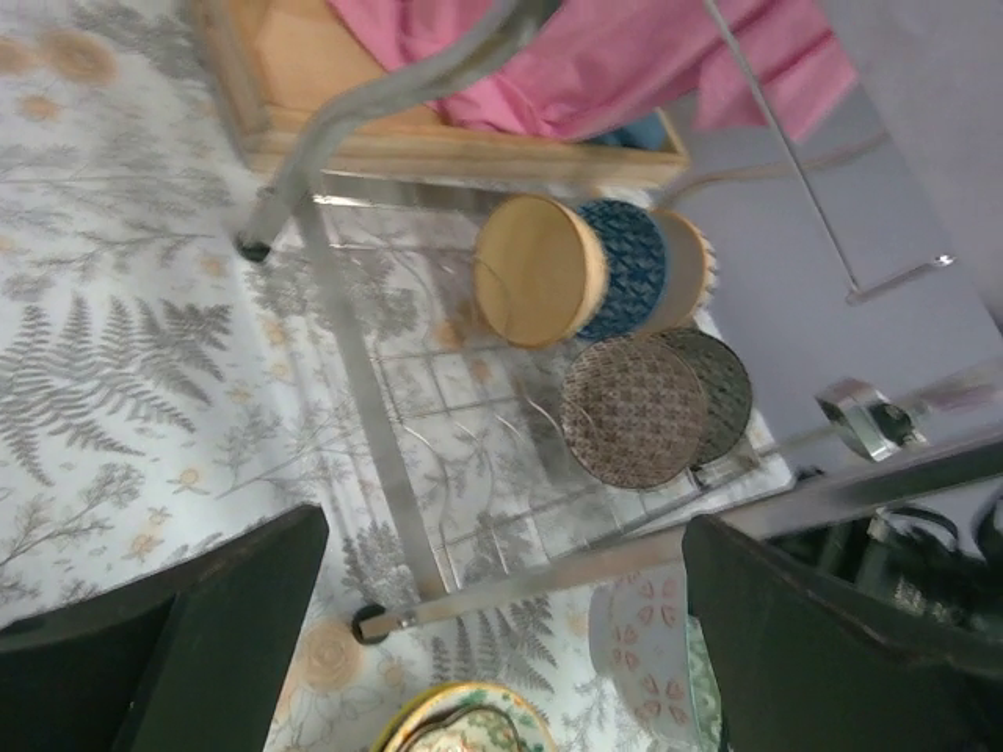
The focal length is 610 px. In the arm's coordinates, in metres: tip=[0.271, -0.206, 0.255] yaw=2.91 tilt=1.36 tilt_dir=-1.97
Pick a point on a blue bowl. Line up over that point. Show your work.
Blue bowl: at (632, 238)
Spot straight below the gripper: (213, 569)
Error right in the picture ≈ 0.241 m
Error up in the picture ≈ 0.266 m
Picture right, in the arm's axes = (cos(yaw), sin(yaw)) = (cos(2.91), sin(2.91)) = (-0.973, 0.230)
Picture up, in the arm's axes = (-sin(yaw), cos(yaw)) = (-0.230, -0.973)
Move = error right × picture right + error up × picture up = 0.241 × (-0.973, 0.230) + 0.266 × (-0.230, -0.973) = (-0.296, -0.203) m
Target = tip + move = (0.271, -0.206) + (-0.296, -0.203) = (-0.025, -0.409) m
Length of the move = √((-0.296)² + (-0.203)²) = 0.359 m
Lined up before the move (within 0.02 m)? 0.359 ≥ 0.02, so no
